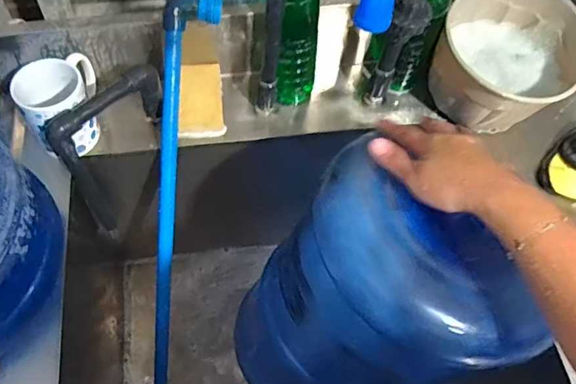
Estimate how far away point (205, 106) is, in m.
0.642
